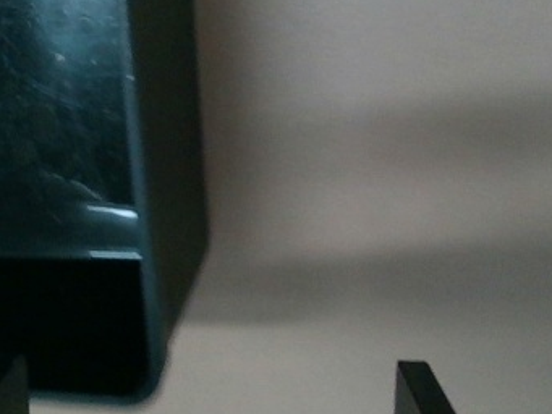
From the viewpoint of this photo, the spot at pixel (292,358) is 30.6 centimeters away.
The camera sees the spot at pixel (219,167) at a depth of 28.1 centimeters.
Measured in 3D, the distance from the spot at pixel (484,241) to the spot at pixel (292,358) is 10.5 centimeters.
